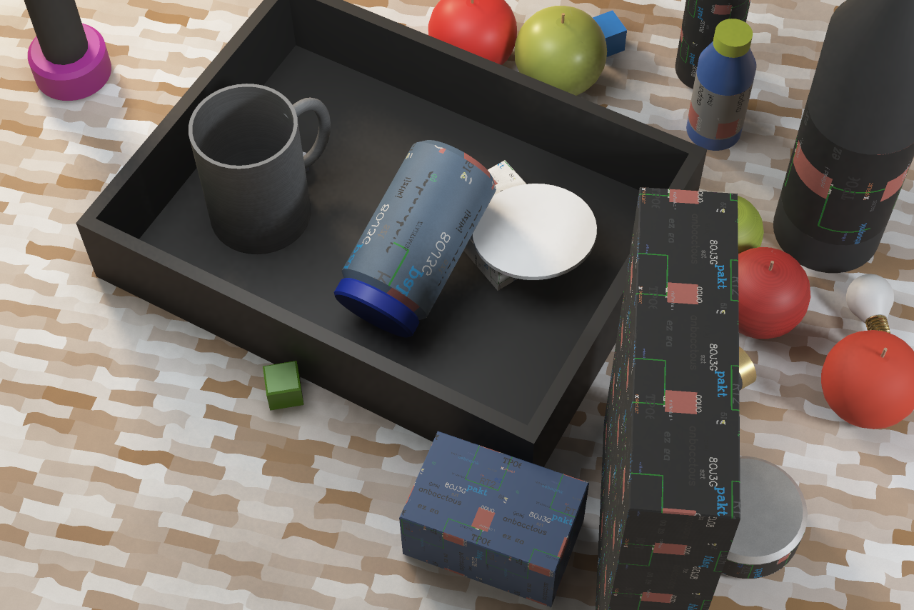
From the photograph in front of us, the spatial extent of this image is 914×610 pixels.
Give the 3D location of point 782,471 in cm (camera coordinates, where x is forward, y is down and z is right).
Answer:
(110.1, 12.1, 23.7)

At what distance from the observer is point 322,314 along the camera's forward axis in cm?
121.3

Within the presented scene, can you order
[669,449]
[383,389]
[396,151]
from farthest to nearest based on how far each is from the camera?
[396,151] → [383,389] → [669,449]

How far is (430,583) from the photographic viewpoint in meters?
1.092

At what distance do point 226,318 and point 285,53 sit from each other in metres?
0.301

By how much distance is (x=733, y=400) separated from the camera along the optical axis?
83.0 centimetres

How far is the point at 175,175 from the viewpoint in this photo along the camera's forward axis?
4.150 feet

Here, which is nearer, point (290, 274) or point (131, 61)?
point (290, 274)

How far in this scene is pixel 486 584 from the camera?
1091 mm

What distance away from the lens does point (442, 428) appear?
44.35 inches

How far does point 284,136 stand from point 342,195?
0.253ft

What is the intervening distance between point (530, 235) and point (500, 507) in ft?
0.820

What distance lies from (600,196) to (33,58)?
0.507m

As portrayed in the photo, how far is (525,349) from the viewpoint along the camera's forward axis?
1.193 metres

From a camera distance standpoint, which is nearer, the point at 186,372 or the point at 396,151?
the point at 186,372

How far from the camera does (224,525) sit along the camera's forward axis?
111.8 centimetres

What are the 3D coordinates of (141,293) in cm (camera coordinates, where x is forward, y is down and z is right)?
(121.8, -0.9, -25.3)
